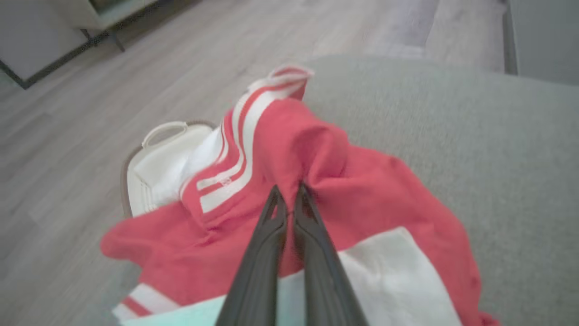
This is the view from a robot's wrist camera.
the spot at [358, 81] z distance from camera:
22.6 cm
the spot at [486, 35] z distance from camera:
90.0 cm
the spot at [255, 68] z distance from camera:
94.7 cm
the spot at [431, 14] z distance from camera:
104.4 cm
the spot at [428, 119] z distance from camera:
17.8 cm
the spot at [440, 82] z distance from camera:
20.6 cm
